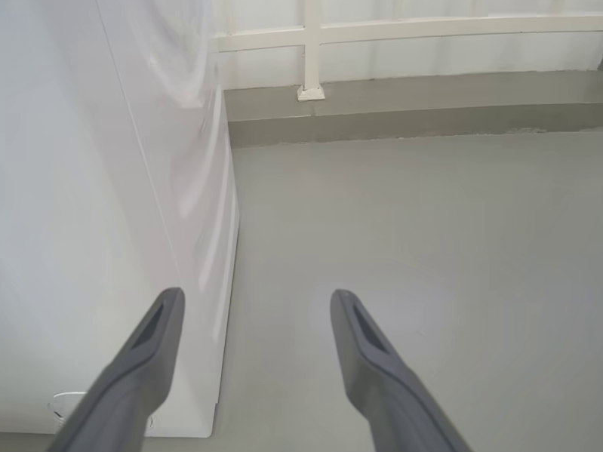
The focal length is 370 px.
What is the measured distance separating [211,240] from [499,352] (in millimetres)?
396

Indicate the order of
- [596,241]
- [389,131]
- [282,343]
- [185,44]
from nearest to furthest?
[185,44], [282,343], [596,241], [389,131]

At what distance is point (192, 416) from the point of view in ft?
1.067

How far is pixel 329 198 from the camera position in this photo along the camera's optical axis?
0.790 metres

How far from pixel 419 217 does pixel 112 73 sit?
65.0 centimetres

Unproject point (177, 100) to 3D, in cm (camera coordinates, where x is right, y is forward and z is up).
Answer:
(-9.8, 28.6, 9.9)

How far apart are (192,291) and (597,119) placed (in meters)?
1.095

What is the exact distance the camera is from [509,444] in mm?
419

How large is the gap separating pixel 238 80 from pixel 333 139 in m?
0.320

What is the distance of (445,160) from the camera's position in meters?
0.903

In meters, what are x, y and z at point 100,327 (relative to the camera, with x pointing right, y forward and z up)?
(-0.134, 0.229, -0.068)

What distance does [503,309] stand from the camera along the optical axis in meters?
0.568

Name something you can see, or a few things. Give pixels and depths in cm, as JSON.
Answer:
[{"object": "white railing", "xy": [444, 26], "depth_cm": 93.3}]

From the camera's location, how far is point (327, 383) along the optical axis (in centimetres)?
46.3

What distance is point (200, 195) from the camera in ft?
1.159

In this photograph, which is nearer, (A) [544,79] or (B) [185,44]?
(B) [185,44]

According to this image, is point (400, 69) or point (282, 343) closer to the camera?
point (282, 343)

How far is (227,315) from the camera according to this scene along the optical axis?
20.62 inches
